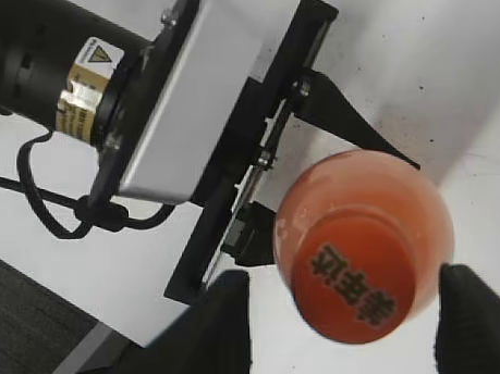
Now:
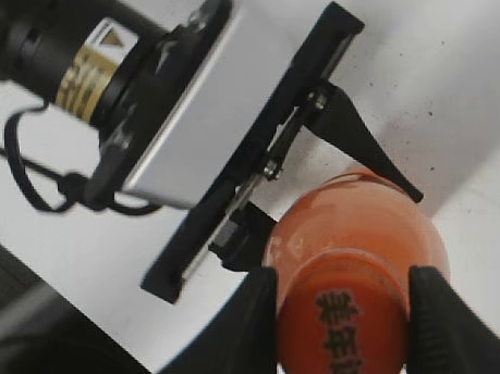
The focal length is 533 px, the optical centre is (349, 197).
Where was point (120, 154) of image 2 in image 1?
[113, 157]
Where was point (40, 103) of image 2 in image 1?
[46, 133]
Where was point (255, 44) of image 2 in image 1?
[223, 32]
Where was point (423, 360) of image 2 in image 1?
on the gripper
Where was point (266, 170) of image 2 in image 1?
[260, 160]
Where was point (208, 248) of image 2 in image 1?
[221, 249]
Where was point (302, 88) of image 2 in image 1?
[285, 78]
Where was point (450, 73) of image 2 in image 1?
[435, 46]
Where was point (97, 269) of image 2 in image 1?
[124, 287]
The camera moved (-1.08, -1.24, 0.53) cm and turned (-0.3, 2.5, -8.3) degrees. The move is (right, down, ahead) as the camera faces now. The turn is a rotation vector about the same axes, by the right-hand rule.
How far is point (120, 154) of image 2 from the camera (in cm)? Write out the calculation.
In image 1: (113, 157)
Lens distortion: small
Without the rotation = (113, 157) rotated by (0.3, -2.5, 8.3) degrees = (93, 117)
Shift in y = 117 - 154 = -37 px
Pixels from centre = 117 - 197 = -80 px
Depth = (focal length × move down - pixels from centre × move ahead) / shift = (533 × (-1.24) - (-80) × 0.53) / (-37) = (-660.92 - (-42.4)) / (-37) = -618.52 / (-37) = 16.7 cm
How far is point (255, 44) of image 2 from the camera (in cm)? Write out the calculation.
In image 1: (223, 32)
Lens distortion: small
Without the rotation = (223, 32) rotated by (0.3, -2.5, 8.3) degrees = (224, 9)
Shift in y = 9 - 44 = -35 px
Pixels from centre = 9 - 197 = -188 px
Depth = (focal length × move down - pixels from centre × move ahead) / shift = (533 × (-1.24) - (-188) × 0.53) / (-35) = (-660.92 - (-99.64)) / (-35) = -561.28 / (-35) = 16.0 cm
